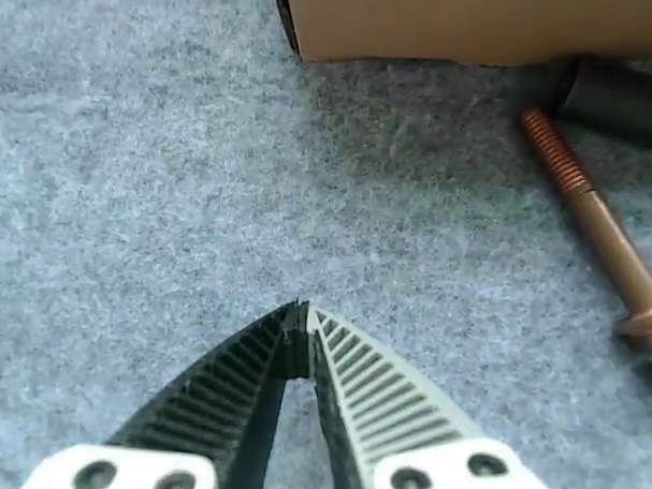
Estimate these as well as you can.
Estimate how far the spot at (570, 137) lies from the spot at (517, 406) in the physical scene.
[A] 7.7 cm
[B] 4.0 cm
[A] 7.7 cm
the depth at the sleeve at (617, 93)?
[A] 12.7 cm
[B] 19.2 cm
[A] 12.7 cm
Looking at this photo, what's the depth of the spot at (570, 137)?
[A] 7.7 cm
[B] 4.3 cm
[C] 25.4 cm
[D] 14.0 cm
[D] 14.0 cm
